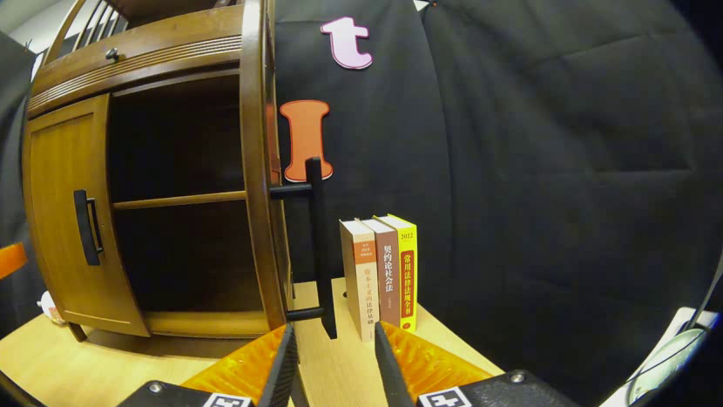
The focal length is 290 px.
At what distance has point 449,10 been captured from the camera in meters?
1.052

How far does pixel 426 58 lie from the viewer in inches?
45.18

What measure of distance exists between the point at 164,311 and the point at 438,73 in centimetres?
142.2

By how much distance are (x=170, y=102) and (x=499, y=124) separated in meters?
1.006

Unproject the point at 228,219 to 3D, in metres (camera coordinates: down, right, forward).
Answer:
(0.053, -0.372, 0.727)

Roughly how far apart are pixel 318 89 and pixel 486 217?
2.816ft

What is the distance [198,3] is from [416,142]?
3.673 feet

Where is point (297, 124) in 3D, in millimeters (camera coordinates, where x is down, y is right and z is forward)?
(-335, -234, 986)

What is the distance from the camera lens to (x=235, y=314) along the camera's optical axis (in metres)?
0.484

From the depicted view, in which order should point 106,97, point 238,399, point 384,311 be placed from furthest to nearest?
1. point 384,311
2. point 106,97
3. point 238,399

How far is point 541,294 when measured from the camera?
729 mm

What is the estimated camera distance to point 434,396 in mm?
64

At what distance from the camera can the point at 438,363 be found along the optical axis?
0.090m

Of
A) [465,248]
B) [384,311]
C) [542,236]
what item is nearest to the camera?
[384,311]

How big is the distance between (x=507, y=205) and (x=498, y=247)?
0.172 m

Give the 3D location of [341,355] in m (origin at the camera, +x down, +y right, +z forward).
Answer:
(0.361, -0.033, 0.509)

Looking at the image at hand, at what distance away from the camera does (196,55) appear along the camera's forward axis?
1.149 ft

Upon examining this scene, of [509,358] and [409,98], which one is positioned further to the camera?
[409,98]

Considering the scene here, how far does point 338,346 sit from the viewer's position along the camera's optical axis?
542mm

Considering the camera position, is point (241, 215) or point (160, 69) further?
point (241, 215)

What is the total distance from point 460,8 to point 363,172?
104.1cm

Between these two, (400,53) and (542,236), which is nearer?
(542,236)

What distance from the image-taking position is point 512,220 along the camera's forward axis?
85.7 centimetres
